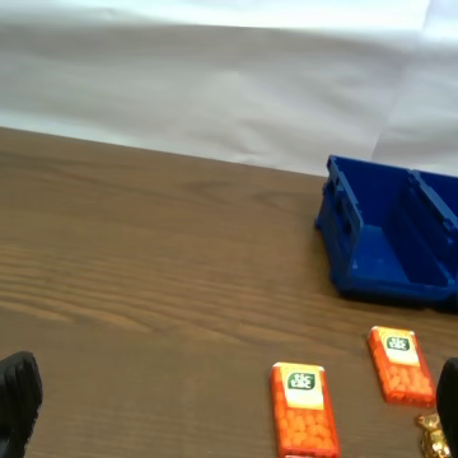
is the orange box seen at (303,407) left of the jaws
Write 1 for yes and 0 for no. 0
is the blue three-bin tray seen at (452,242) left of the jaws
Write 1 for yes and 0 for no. 0
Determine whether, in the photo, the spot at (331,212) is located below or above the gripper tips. The spot at (331,212) appears above the gripper tips in the photo.
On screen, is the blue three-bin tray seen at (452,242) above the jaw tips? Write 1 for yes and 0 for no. 1.
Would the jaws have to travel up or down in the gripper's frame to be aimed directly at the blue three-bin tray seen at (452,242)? Move down.
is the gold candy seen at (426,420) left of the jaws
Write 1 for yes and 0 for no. 0
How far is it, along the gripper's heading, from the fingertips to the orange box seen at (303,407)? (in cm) 12.0 cm in the pointing direction.
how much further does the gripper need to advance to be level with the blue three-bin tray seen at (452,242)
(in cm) Around 26.8 cm forward.
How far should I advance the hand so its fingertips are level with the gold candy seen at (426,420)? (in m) About 0.134 m.
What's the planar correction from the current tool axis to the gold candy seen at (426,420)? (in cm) Move 12.9 cm right and 17.2 cm down.
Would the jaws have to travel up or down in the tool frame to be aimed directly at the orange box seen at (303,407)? It's down in the gripper's frame.
